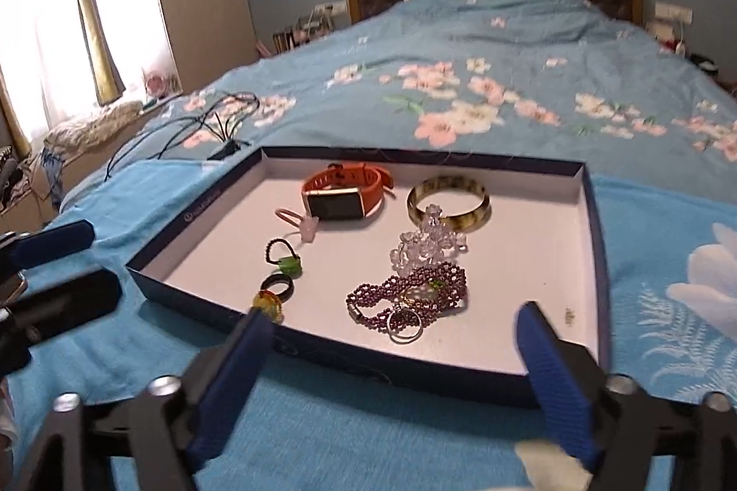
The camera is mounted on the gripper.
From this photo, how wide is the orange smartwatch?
about 6.2 cm

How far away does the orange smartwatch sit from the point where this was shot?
about 27.1 cm

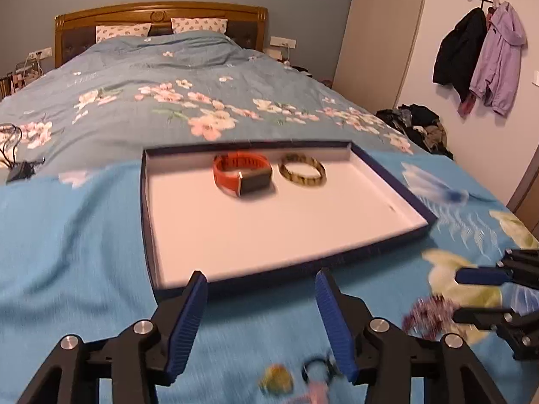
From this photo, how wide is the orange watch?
about 6.3 cm

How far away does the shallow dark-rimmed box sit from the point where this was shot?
about 24.7 cm

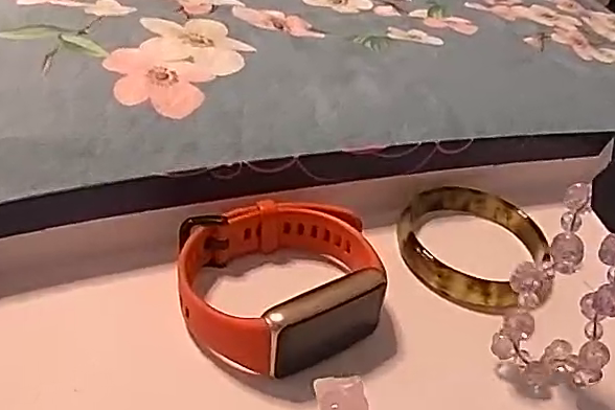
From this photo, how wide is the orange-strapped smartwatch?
about 6.2 cm

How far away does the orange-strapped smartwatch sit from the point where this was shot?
about 18.3 cm

